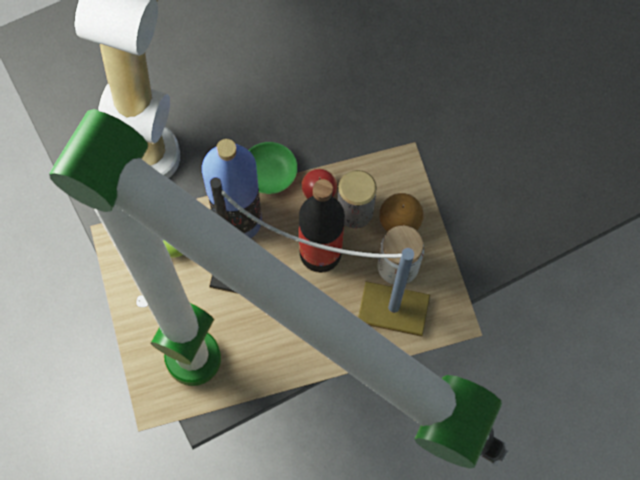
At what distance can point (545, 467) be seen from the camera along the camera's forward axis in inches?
102.08

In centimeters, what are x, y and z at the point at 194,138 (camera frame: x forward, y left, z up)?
(207.4, 23.6, 19.0)

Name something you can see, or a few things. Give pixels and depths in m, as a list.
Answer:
- jar (395,245): 1.878 m

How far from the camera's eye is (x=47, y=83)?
2.11 metres

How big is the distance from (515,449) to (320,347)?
1.52 metres

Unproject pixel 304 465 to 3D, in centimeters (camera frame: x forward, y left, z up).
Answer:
(258.8, 3.6, -52.8)

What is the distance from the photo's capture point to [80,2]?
1.61 m

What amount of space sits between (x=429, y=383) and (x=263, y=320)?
0.76 metres

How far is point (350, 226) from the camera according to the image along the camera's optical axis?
2002 millimetres

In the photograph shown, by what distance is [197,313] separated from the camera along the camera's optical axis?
1.73m

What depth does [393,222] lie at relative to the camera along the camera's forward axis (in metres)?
1.95

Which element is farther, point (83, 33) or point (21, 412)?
point (21, 412)

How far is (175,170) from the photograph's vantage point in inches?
80.53

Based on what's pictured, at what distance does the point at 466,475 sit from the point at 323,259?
2.987 feet

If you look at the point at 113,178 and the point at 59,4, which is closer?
the point at 113,178

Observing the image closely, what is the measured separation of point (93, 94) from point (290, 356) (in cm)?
63.6

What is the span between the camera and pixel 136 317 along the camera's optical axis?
1.95m

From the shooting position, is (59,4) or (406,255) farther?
(59,4)
